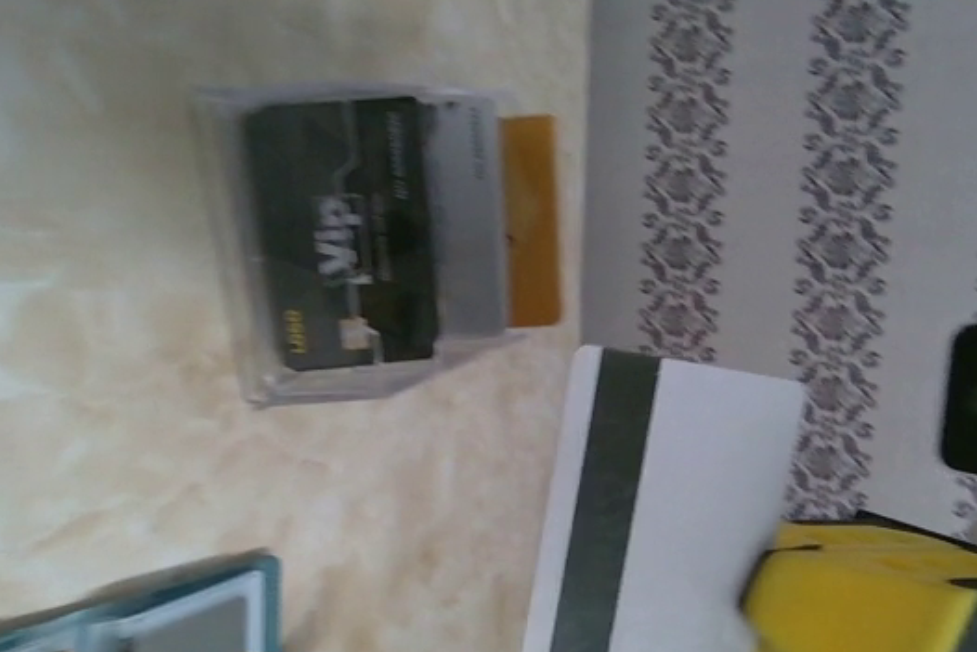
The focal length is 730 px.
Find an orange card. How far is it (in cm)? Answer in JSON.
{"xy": [534, 220], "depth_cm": 30.1}
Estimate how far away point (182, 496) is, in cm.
23.5
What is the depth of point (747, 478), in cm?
14.3
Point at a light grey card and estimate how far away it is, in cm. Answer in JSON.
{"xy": [656, 534], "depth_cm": 13.9}
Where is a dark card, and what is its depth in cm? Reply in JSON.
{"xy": [348, 225], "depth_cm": 24.8}
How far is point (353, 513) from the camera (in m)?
0.328
